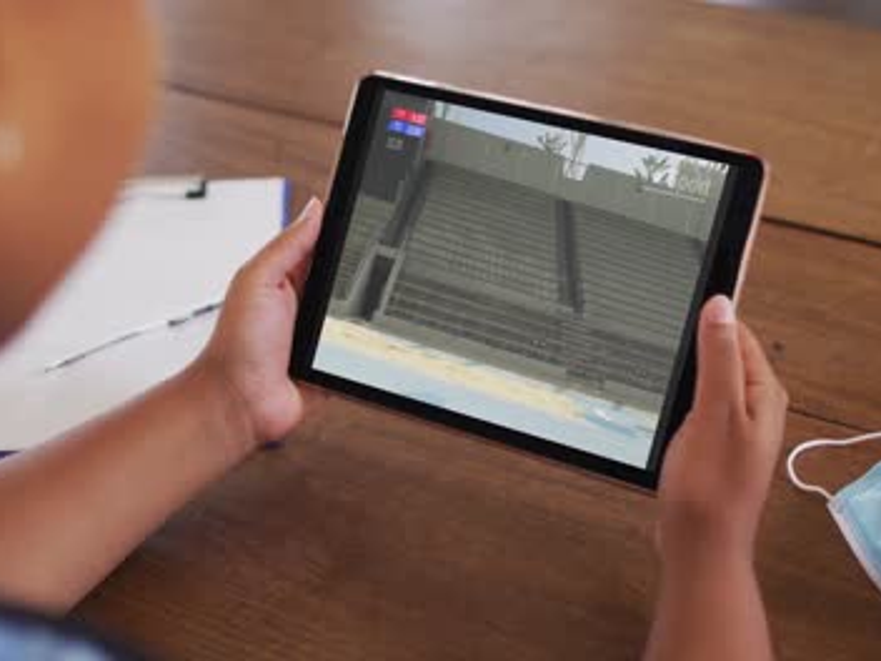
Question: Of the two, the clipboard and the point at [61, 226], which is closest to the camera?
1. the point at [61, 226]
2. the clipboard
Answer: 1

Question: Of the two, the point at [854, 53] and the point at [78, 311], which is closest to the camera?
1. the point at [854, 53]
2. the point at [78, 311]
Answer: 2

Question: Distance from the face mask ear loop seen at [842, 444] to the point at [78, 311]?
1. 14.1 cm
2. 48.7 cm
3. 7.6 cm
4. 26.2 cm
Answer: 2

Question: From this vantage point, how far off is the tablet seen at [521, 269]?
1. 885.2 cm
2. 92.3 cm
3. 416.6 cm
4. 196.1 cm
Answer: 2

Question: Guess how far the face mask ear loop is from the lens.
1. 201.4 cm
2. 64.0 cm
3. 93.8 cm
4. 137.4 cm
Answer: 3

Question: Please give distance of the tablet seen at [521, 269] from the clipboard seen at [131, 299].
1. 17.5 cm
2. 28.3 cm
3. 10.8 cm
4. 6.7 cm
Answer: 2

